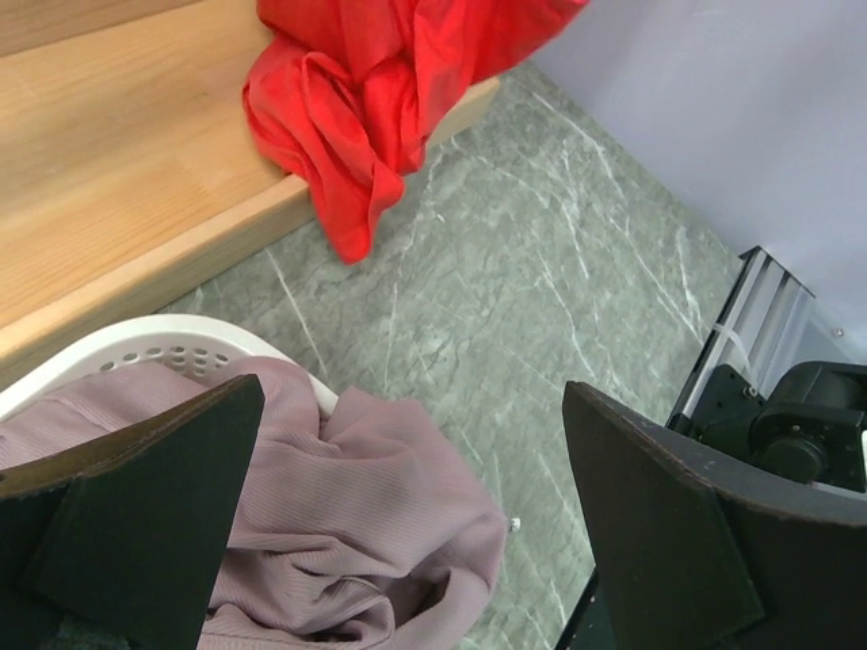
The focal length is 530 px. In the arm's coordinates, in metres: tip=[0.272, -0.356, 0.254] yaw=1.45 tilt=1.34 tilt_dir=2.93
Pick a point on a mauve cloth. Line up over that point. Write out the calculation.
Mauve cloth: at (369, 535)
Where the gripper would land: (344, 453)
Offset right in the image ≈ 0.014 m
Offset up in the image ≈ -0.032 m
Image right, in the arm's axes = (cos(yaw), sin(yaw)) = (cos(1.45), sin(1.45)) = (0.121, 0.993)
Image up, in the arm's axes = (-sin(yaw), cos(yaw)) = (-0.993, 0.121)
Move = offset right · image right + offset up · image up = 0.014 · (0.121, 0.993) + (-0.032) · (-0.993, 0.121) = (0.033, 0.010) m
Target = tip + move = (0.272, -0.356) + (0.033, 0.010) = (0.305, -0.346) m
Distance to move = √(0.033² + 0.010²) = 0.034 m
Lined up before the move (within 0.02 m)? 0.034 ≥ 0.02, so no
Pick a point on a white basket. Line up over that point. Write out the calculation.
White basket: at (191, 344)
Where the gripper would land: (344, 453)
Offset right in the image ≈ -0.075 m
Offset up in the image ≈ 0.067 m
Image right, in the arm's axes = (cos(yaw), sin(yaw)) = (cos(1.45), sin(1.45)) = (0.121, 0.993)
Image up, in the arm's axes = (-sin(yaw), cos(yaw)) = (-0.993, 0.121)
Move = offset right · image right + offset up · image up = -0.075 · (0.121, 0.993) + 0.067 · (-0.993, 0.121) = (-0.076, -0.066) m
Target = tip + move = (0.272, -0.356) + (-0.076, -0.066) = (0.196, -0.422) m
Distance to move = √((-0.076)² + (-0.066)²) = 0.101 m
Lined up before the move (within 0.02 m)? 0.101 ≥ 0.02, so no
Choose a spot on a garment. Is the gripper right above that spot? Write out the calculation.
Garment: at (356, 80)
Where the gripper would land: (344, 453)
Offset right in the image ≈ -0.007 m, ignoring height (the point only appears right of the landing spot because of the viewpoint)
Offset up in the image ≈ 0.255 m
Image right, in the arm's axes = (cos(yaw), sin(yaw)) = (cos(1.45), sin(1.45)) = (0.121, 0.993)
Image up, in the arm's axes = (-sin(yaw), cos(yaw)) = (-0.993, 0.121)
Move = offset right · image right + offset up · image up = -0.007 · (0.121, 0.993) + 0.255 · (-0.993, 0.121) = (-0.254, 0.024) m
Target = tip + move = (0.272, -0.356) + (-0.254, 0.024) = (0.018, -0.332) m
Distance to move = √((-0.254)² + 0.024²) = 0.255 m
Lined up (within 0.02 m)? 0.255 ≥ 0.02, so no
